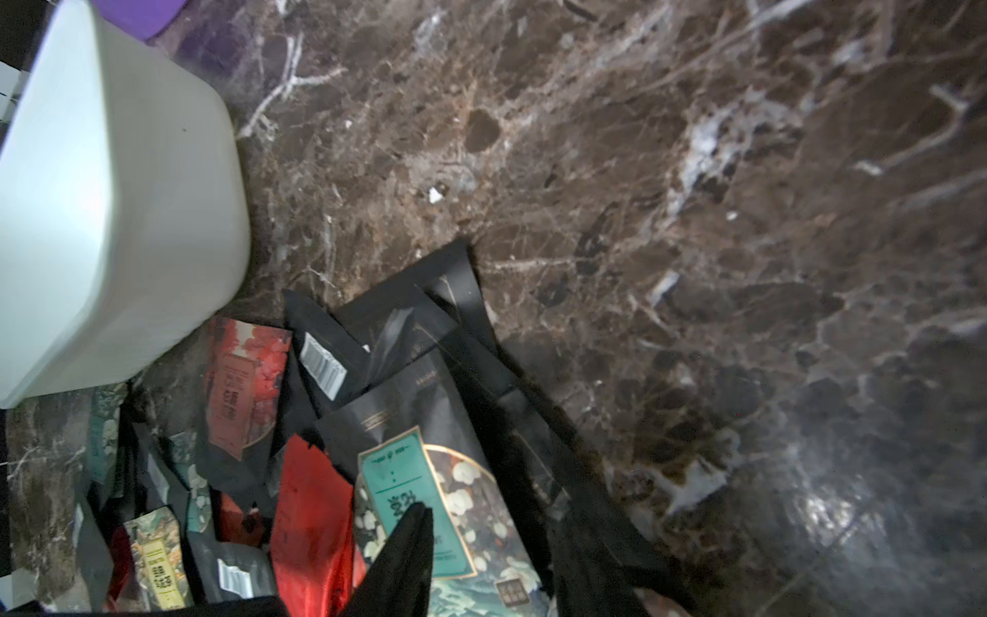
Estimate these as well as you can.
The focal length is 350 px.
### Lateral offset, tool tip to the teal-labelled tea bag at pixel (406, 479)? [inches]
1.2 inches to the left

### Where do I need to move, side to side and up and down, to be pointing at the white storage box at pixel (107, 215)? [inches]
6.3 inches to the left; 2.3 inches up

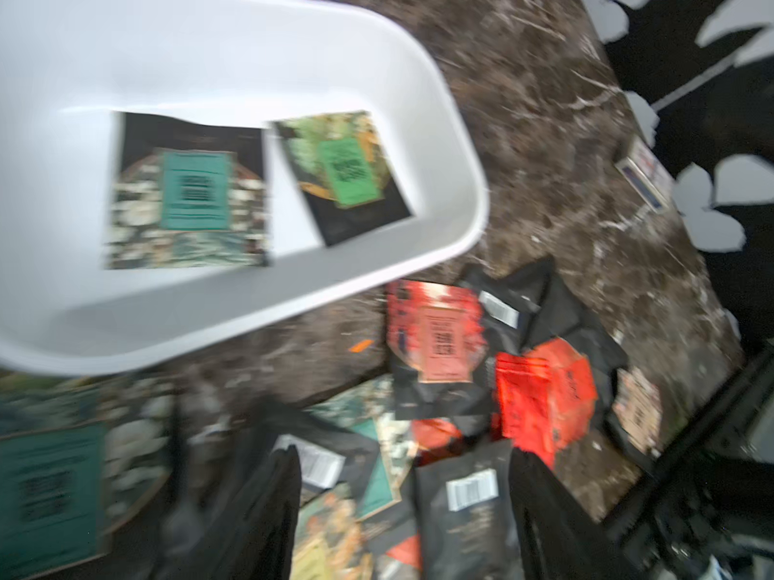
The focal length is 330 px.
### Lateral offset, tool tip to the black barcoded sachet? [inches]
1.3 inches to the right

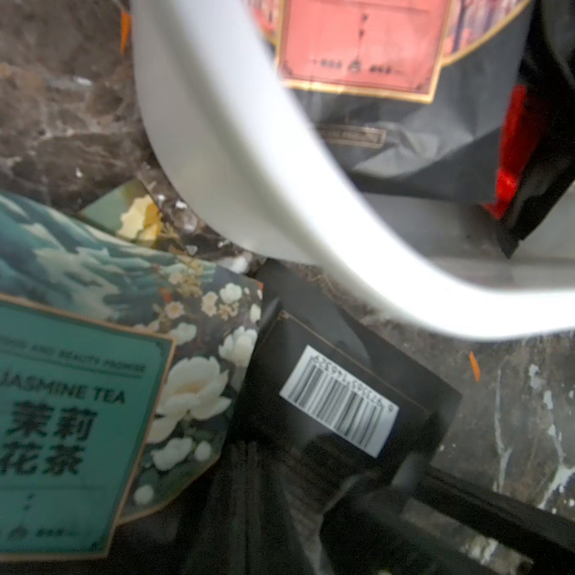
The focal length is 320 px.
### Lateral offset, tool tip to the red-labelled sachet at pixel (360, 44)? [inches]
0.9 inches to the right

